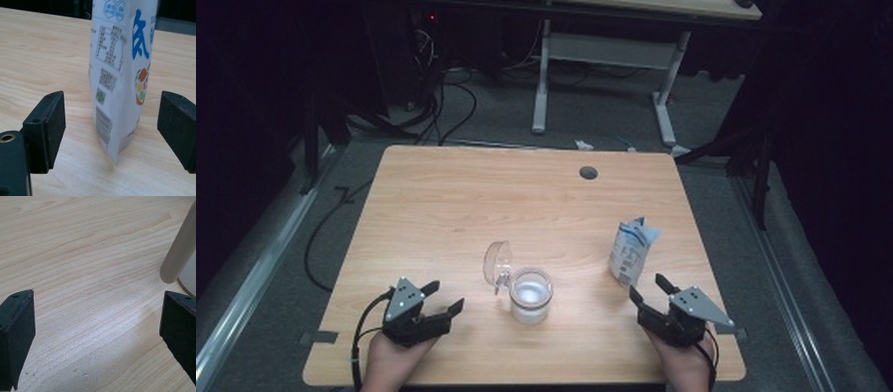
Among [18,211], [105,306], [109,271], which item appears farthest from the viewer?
[18,211]

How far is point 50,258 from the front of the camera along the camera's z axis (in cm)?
20.4

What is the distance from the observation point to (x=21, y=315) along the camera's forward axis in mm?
78

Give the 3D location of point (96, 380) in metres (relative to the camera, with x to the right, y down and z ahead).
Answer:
(-0.001, 0.052, 0.130)

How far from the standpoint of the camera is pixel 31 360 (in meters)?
0.13

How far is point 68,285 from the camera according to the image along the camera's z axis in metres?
0.18

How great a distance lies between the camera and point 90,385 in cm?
12.8

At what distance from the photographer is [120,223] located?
0.27m

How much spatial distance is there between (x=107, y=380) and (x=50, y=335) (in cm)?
4.8

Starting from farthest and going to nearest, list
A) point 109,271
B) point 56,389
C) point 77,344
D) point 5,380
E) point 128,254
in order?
point 128,254 > point 109,271 > point 77,344 > point 56,389 > point 5,380

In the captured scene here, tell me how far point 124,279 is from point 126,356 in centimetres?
7.8

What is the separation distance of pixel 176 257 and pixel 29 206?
0.20 meters

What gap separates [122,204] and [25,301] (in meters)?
0.27

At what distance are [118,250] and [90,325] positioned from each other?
0.10 m

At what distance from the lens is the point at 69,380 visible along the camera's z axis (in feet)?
0.42

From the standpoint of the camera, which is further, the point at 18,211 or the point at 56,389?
the point at 18,211

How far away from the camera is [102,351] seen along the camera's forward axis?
145mm

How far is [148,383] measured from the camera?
135mm

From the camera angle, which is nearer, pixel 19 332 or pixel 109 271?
pixel 19 332

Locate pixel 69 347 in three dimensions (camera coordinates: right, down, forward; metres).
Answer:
(-0.019, 0.035, 0.143)

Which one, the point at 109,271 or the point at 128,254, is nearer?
the point at 109,271

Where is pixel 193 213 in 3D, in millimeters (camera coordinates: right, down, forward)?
(60, -51, 141)

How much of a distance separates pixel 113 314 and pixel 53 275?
0.06 meters
